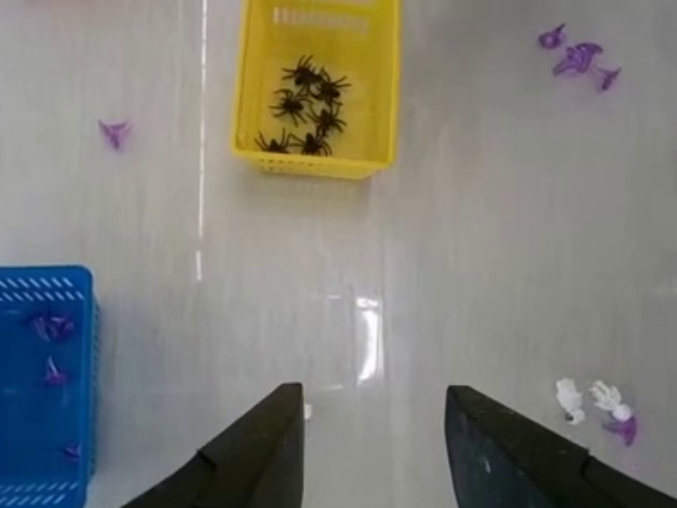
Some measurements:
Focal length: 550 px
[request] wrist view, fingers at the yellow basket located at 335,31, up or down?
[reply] up
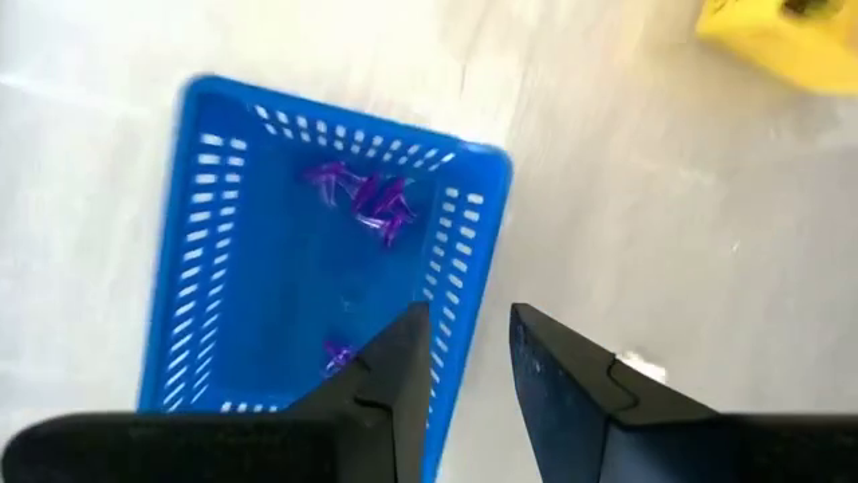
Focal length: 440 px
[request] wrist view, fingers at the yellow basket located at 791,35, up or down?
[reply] up
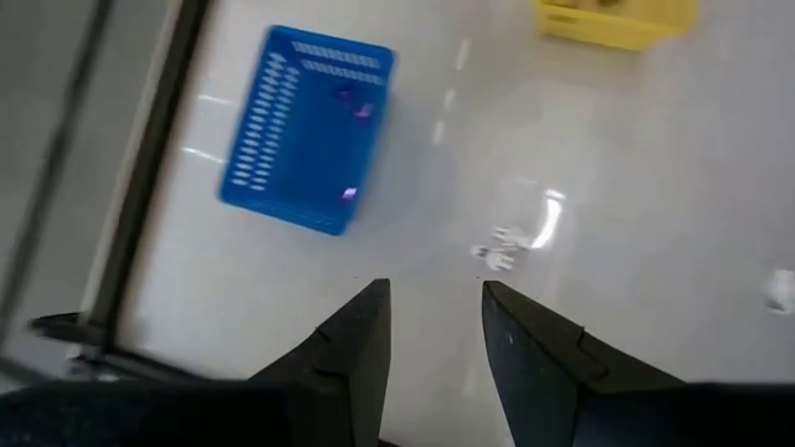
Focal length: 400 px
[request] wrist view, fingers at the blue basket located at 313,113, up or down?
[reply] up
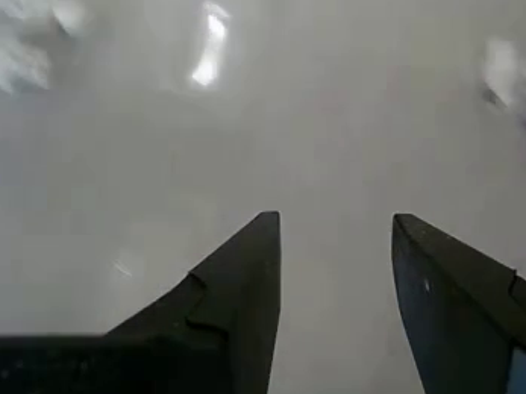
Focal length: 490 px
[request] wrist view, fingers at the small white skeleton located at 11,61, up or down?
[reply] up
